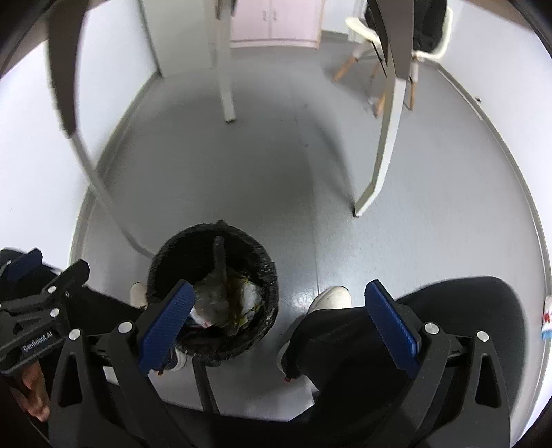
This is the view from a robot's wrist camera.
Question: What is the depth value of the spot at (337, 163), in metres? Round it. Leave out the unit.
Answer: 0.77

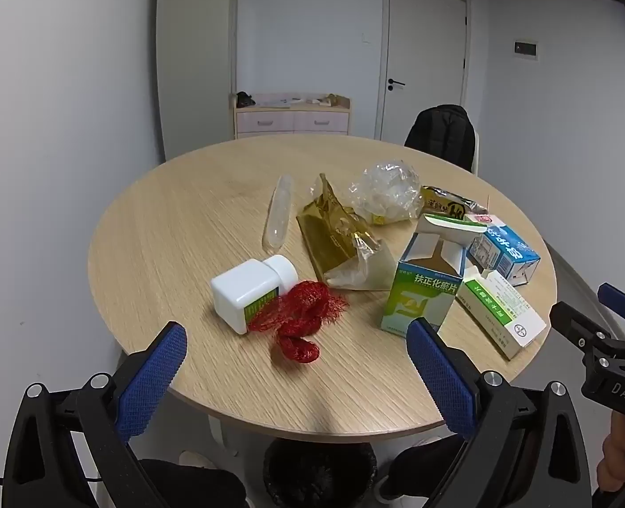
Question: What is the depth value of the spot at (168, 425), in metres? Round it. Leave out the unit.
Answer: 0.69

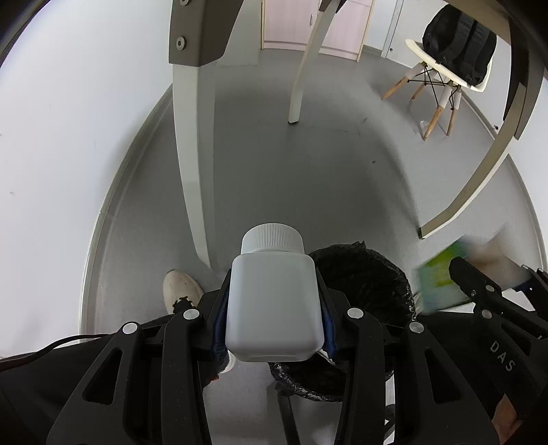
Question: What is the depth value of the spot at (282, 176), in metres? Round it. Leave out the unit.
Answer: 0.68

